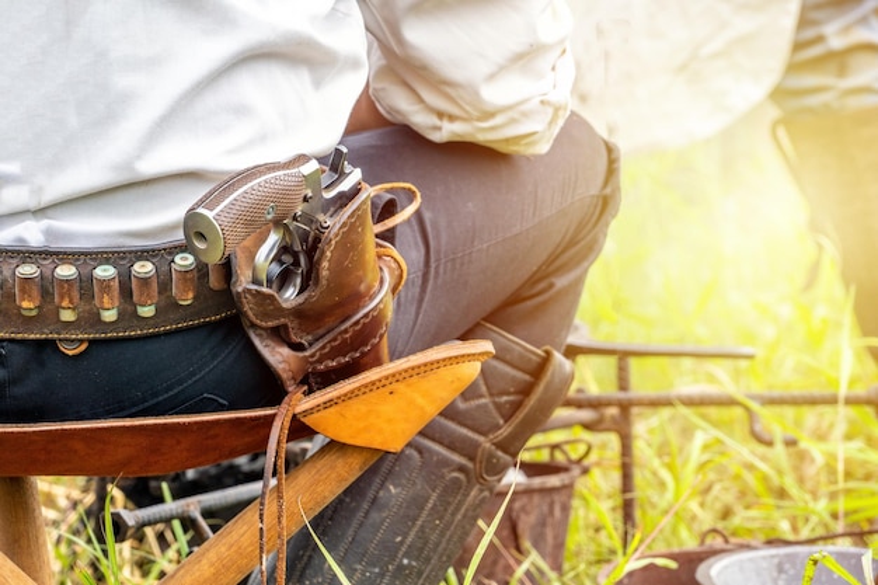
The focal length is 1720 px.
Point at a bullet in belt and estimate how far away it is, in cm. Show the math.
Position in the image: (105, 292)
Opposite edges: (103, 264), (110, 321)
Size in the image = √((110 - 103)² + (321 - 264)²) = 57 px
Physical size ≈ 3.7 cm
Depth = focal length · physical size / size in the image = 1720 · 3.7 / 57 = 111.6 cm
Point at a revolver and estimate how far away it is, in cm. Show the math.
Position in the image: (278, 206)
Opposite edges: (192, 253), (361, 177)
Size in the image = √((361 - 192)² + (253 - 177)²) = 185 px
Physical size ≈ 11.9 cm
Depth = focal length · physical size / size in the image = 1720 · 11.9 / 185 = 110.6 cm
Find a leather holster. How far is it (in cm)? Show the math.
Position in the image: (326, 303)
Opposite edges: (271, 366), (376, 239)
Size in the image = √((376 - 271)² + (366 - 239)²) = 165 px
Physical size ≈ 11.1 cm
Depth = focal length · physical size / size in the image = 1720 · 11.1 / 165 = 115.7 cm
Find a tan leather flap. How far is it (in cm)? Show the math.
Position in the image: (394, 396)
Opposite edges: (314, 429), (492, 354)
Size in the image = √((492 - 314)² + (429 - 354)²) = 193 px
Physical size ≈ 13.5 cm
Depth = focal length · physical size / size in the image = 1720 · 13.5 / 193 = 120.3 cm
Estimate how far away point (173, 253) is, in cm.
111.5
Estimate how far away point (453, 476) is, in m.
1.37
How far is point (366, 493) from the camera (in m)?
1.34
